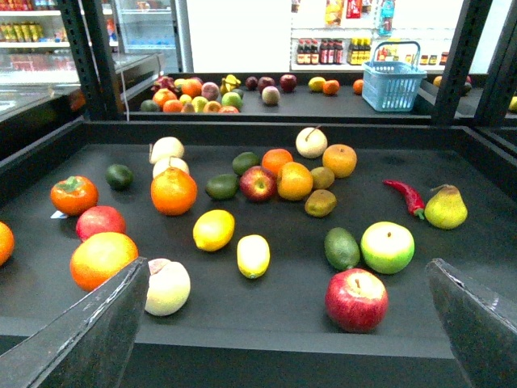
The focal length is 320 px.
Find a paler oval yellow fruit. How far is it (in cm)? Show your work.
Pixel: (252, 255)
Edge pixels: (253, 234), (253, 279)
Apparent span = 279 − 234 = 45 px
Physical span ≈ 7.8 cm
Distance from the camera = focal length × physical span ÷ apparent span = 320 × 7.8 ÷ 45 = 55.5 cm
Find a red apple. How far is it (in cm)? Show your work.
Pixel: (355, 300)
Edge pixels: (325, 300), (388, 300)
Apparent span = 388 − 325 = 63 px
Physical span ≈ 8.3 cm
Distance from the camera = focal length × physical span ÷ apparent span = 320 × 8.3 ÷ 63 = 42.2 cm
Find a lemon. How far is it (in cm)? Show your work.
Pixel: (214, 230)
Edge pixels: (192, 230), (234, 230)
Apparent span = 234 − 192 = 42 px
Physical span ≈ 7.7 cm
Distance from the camera = focal length × physical span ÷ apparent span = 320 × 7.7 ÷ 42 = 58.7 cm
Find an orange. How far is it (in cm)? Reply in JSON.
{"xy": [174, 191], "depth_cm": 67.0}
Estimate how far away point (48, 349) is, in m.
0.06
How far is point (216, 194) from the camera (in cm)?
74.0
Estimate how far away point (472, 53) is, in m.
0.94
